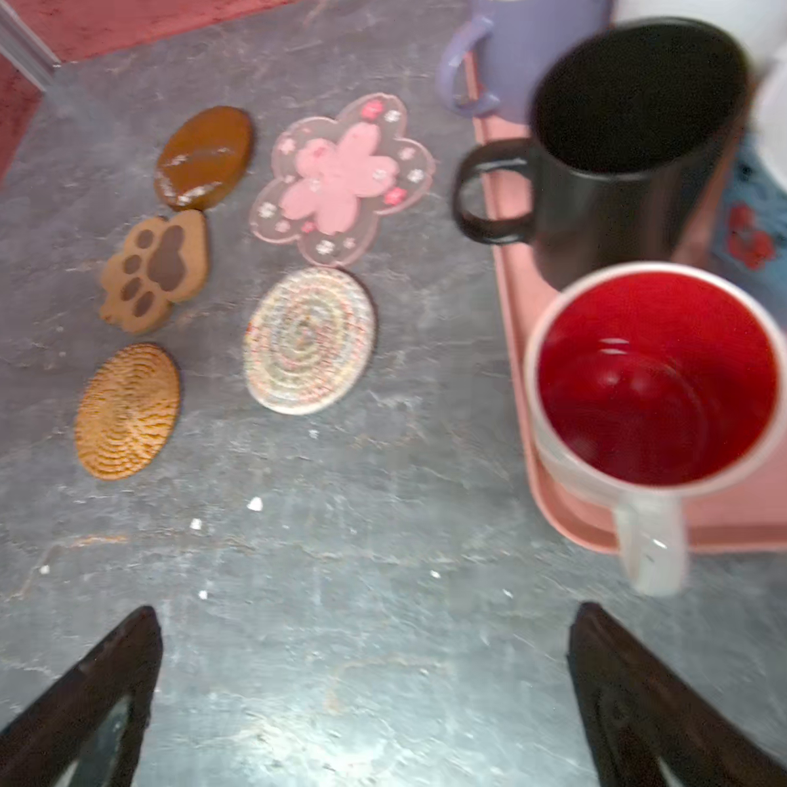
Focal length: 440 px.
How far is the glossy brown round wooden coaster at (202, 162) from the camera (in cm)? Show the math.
Physical size ≈ 10.8 cm
Edges: (163, 200), (247, 116)
Size in pixels = √((247 − 163)² + (200 − 116)²) = 119 px
Distance = focal length × physical size ÷ size in pixels = 440 × 10.8 ÷ 119 = 39.9 cm
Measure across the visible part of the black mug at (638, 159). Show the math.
Physical size ≈ 8.0 cm
Edges: (533, 98), (699, 195)
Size in pixels = √((699 − 533)² + (195 − 98)²) = 192 px
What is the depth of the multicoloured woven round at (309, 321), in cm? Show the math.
Physical size ≈ 10.5 cm
Edges: (309, 269), (309, 412)
Size in pixels = 412 − 269 = 143 px
Distance = focal length × physical size ÷ size in pixels = 440 × 10.5 ÷ 143 = 32.3 cm
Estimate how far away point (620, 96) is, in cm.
21.3
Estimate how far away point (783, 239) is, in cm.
15.6
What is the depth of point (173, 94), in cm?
49.5
